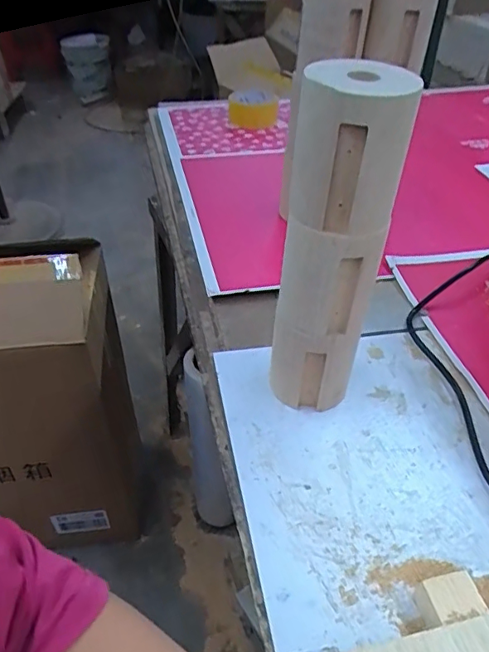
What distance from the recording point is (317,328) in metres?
0.451

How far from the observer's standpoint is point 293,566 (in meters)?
0.398

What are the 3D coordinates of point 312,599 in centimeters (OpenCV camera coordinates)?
(5.0, 19.9, 38.1)

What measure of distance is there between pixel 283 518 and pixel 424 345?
276mm

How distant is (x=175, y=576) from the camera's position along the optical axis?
107.5cm

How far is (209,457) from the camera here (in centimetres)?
118.1

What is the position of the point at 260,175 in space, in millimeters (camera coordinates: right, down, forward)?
(31, -291, 1014)

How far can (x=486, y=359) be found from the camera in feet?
1.922

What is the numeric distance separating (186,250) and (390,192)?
0.430 meters

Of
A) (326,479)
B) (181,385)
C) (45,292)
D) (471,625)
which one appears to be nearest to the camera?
(471,625)

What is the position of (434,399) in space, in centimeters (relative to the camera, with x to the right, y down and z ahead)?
(19.3, 7.4, 53.0)

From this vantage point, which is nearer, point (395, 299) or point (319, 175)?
point (319, 175)

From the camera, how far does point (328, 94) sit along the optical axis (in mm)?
329

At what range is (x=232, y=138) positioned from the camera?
1.099 m

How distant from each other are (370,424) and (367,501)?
0.085 meters

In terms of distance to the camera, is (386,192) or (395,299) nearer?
(386,192)

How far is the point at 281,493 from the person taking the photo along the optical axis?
44.4 centimetres

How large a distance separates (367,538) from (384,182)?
27.5cm

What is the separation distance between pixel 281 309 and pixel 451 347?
239 mm

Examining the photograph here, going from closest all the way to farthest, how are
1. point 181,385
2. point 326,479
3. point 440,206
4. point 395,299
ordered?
point 326,479 < point 395,299 < point 440,206 < point 181,385

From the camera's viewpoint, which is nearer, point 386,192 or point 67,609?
point 67,609

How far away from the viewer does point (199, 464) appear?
1186 millimetres

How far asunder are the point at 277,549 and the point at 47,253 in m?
0.548
